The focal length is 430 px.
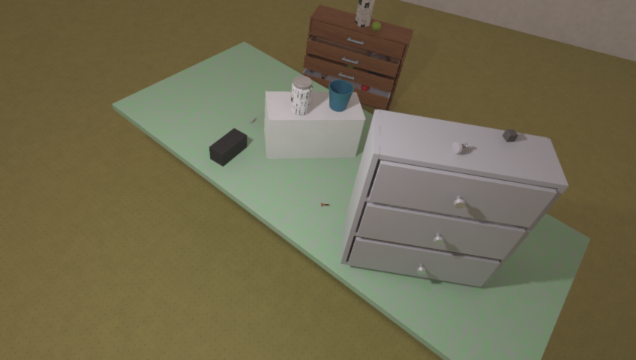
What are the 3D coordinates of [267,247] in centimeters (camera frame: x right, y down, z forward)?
(-26.5, 35.2, 225.4)

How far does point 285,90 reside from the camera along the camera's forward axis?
1.946 meters

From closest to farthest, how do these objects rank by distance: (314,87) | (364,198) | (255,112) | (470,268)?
(364,198), (470,268), (255,112), (314,87)

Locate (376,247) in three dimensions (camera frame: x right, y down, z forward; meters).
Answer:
(0.170, 0.196, 1.259)

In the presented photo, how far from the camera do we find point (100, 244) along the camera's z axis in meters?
2.146

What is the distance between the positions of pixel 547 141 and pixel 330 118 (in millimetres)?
710

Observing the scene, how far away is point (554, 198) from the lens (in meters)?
1.049

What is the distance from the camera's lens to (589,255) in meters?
2.479

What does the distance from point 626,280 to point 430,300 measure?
1747mm

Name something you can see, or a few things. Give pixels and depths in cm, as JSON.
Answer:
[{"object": "box", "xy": [228, 147], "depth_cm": 156.7}, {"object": "cup", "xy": [339, 100], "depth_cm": 152.7}, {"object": "bolt", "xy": [459, 147], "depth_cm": 102.4}, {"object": "cube", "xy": [510, 135], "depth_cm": 108.2}]

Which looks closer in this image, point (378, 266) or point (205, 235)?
point (378, 266)

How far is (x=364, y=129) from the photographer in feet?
5.998

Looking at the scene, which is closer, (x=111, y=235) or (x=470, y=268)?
(x=470, y=268)

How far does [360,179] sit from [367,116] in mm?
756

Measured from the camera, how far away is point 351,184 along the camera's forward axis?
5.255 ft

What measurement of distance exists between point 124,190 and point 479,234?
1.949 m

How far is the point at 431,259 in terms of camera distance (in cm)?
127.5

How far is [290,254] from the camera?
2240 millimetres
